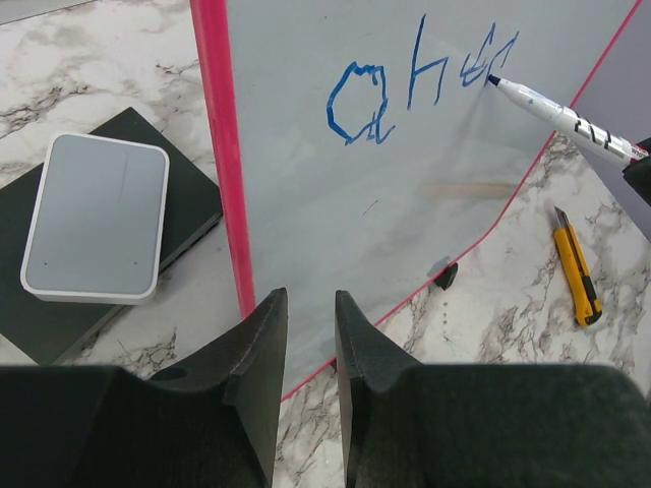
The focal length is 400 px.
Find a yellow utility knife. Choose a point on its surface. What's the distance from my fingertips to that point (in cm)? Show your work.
Where the fingertips would meet: pixel (310, 299), depth ≈ 14.9 cm
Yellow utility knife: pixel (575, 266), depth ≈ 48.7 cm
Ahead = object depth − fingertip depth = 48.7 − 14.9 = 33.8 cm
Right of the fingertips ≈ 31.1 cm
Down from the fingertips ≈ 0.3 cm
Total distance = √(ahead² + right² + down²) = √(33.8² + 31.1² + 0.3²) = 45.9 cm
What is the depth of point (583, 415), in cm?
3.1
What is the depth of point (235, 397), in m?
0.070
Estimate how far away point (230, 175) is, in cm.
10.4
